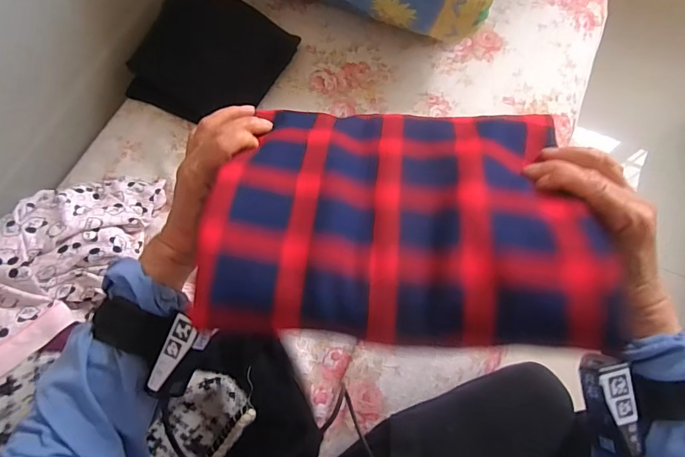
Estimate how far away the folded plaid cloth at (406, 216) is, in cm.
32.7
